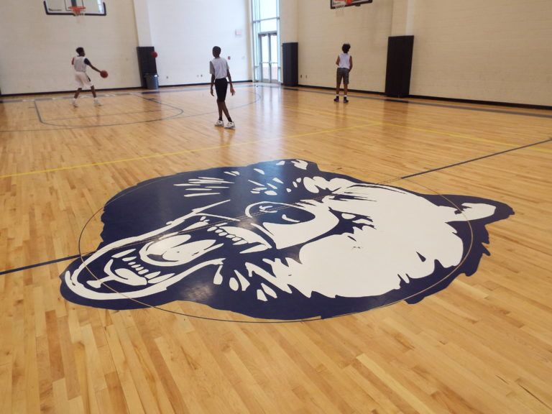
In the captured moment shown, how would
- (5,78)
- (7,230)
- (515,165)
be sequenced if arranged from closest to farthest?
(7,230) → (515,165) → (5,78)

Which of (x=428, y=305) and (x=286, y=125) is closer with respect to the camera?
(x=428, y=305)

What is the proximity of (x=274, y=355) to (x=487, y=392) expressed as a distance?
966 millimetres

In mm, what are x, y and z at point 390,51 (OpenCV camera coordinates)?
(3356, -4556, 11859)

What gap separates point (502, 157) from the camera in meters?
5.55

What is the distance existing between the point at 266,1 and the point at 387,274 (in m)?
18.6

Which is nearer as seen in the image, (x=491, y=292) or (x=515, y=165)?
(x=491, y=292)

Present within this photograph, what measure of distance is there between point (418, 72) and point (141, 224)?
10342 mm

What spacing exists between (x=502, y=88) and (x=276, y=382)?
10083 millimetres

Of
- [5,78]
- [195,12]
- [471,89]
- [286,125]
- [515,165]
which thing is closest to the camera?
[515,165]

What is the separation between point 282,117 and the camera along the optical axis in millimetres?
9062

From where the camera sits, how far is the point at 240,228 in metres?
3.41

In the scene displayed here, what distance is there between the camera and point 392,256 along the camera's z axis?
289 cm

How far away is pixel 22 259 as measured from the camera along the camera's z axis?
304cm

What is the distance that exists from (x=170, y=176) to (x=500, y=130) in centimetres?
583

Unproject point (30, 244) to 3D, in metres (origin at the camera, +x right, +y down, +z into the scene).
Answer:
(-1.98, 0.30, 3.26)

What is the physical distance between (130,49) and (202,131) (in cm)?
1105

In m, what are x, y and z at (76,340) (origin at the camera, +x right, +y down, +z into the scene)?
(-1.06, 0.71, 2.15)

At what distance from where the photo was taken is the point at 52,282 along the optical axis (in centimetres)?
270

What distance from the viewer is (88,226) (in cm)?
356

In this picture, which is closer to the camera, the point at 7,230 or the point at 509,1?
the point at 7,230

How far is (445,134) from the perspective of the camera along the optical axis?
22.9ft

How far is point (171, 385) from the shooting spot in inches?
72.5
